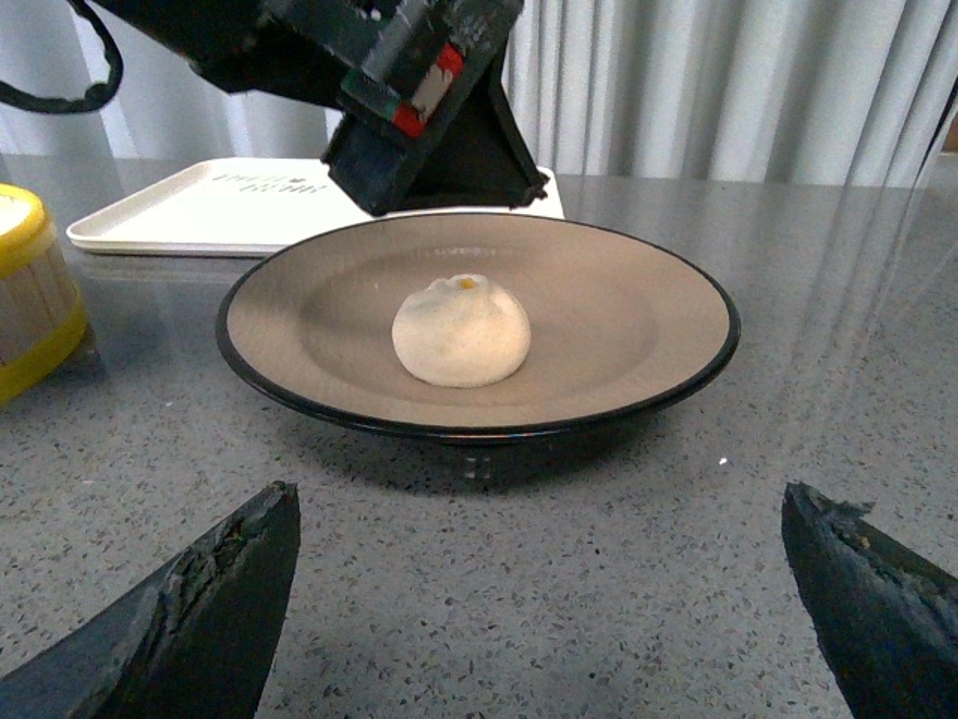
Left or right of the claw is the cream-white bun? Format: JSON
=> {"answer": "left"}
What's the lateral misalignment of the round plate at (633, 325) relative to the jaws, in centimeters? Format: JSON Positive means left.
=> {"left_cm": -6.4}
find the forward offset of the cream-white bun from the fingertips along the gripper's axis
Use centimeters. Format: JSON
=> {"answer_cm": 13.2}
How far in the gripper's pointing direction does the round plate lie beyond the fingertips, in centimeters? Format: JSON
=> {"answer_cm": 17.6}
